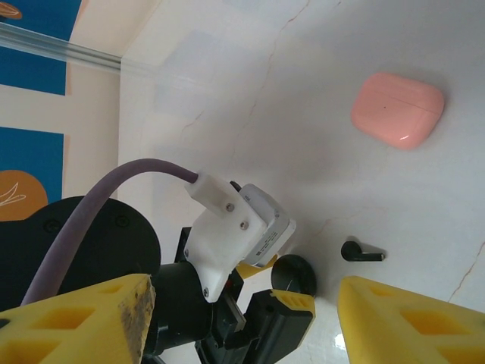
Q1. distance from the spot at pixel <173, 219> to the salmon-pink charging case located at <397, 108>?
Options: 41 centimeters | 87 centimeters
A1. 41 centimeters

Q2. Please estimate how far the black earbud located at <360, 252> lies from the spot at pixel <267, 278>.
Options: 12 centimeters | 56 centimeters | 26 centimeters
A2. 12 centimeters

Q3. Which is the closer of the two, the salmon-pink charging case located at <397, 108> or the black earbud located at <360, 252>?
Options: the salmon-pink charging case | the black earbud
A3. the salmon-pink charging case

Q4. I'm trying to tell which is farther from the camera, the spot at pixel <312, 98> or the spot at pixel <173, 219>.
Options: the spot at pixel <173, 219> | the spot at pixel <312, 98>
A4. the spot at pixel <173, 219>

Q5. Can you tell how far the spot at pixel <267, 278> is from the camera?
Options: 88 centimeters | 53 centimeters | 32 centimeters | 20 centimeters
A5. 32 centimeters

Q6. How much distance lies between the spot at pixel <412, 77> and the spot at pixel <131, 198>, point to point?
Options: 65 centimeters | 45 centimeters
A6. 65 centimeters

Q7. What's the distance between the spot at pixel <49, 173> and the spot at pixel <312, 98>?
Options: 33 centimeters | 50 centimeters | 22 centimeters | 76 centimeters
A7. 76 centimeters

